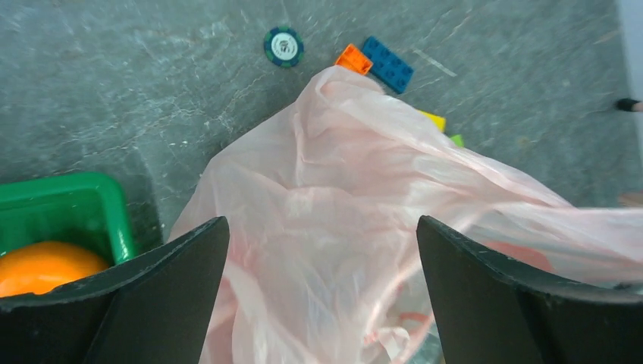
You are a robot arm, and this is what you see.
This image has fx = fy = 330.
Query: Give the poker chip's location relative to the fingertip point as (x, y, z) in centimetres; axes follow the camera with x right, y down, z forward.
Result: (-4.2, -15.9, 17.5)
